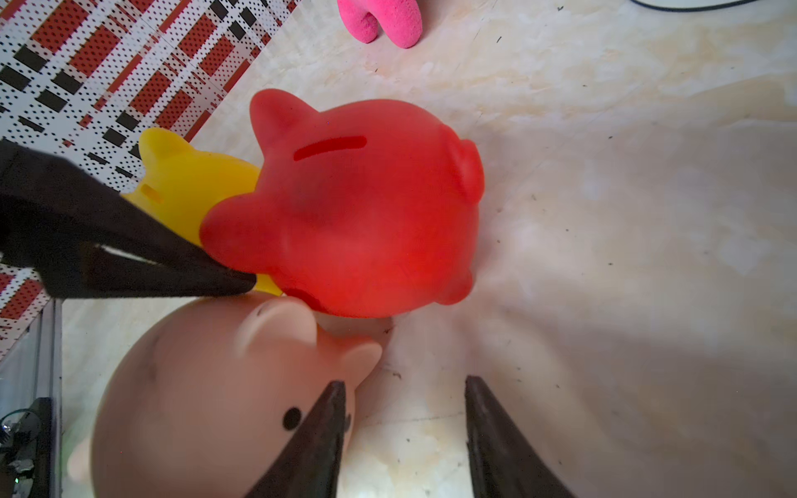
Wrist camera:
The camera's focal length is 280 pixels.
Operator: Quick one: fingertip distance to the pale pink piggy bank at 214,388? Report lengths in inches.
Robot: 2.7
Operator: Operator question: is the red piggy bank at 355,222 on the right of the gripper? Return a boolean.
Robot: False
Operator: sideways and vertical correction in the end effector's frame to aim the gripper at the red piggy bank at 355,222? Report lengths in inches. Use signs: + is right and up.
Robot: [-0.7, 1.9]
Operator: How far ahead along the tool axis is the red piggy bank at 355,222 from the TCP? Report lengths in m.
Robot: 0.033
